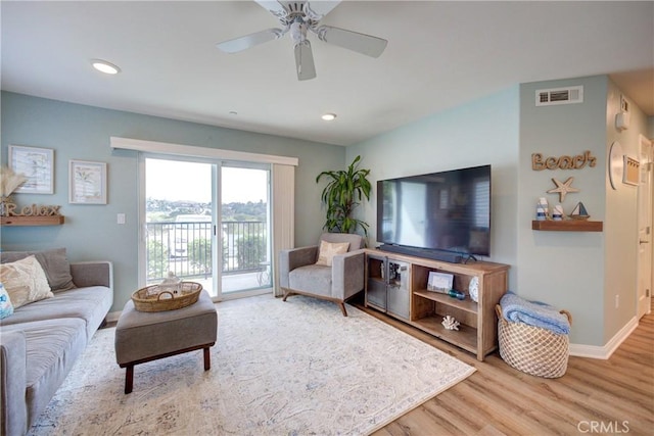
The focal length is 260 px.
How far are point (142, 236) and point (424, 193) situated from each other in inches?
130

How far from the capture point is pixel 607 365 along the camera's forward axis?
2.03 m

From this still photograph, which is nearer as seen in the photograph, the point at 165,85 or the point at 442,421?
the point at 442,421

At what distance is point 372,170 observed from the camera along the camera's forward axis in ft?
12.9

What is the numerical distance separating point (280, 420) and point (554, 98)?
3216 millimetres

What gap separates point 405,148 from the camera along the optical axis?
339 cm

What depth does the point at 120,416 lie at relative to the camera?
1.52 metres

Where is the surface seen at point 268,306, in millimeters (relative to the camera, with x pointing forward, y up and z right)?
(3289, -1141, -754)

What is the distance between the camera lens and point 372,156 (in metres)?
3.93

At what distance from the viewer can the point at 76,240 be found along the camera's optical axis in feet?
8.97

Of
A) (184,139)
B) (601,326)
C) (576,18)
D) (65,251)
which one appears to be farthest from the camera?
(184,139)

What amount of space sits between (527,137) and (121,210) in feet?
13.9

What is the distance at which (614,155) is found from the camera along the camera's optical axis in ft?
7.18

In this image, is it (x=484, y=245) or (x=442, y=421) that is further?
(x=484, y=245)

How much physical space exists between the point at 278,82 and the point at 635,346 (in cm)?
395

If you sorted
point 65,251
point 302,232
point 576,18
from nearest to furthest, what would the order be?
point 576,18, point 65,251, point 302,232

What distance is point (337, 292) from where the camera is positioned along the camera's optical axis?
9.73ft

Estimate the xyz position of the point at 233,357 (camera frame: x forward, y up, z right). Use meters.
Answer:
(2.13, -1.16, -0.78)

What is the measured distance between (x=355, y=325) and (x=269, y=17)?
8.90 ft

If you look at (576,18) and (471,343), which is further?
(471,343)

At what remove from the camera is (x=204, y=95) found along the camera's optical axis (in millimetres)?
2529

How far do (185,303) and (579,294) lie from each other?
322 cm

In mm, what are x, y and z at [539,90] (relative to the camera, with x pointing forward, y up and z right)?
(2230, 1112, 1845)
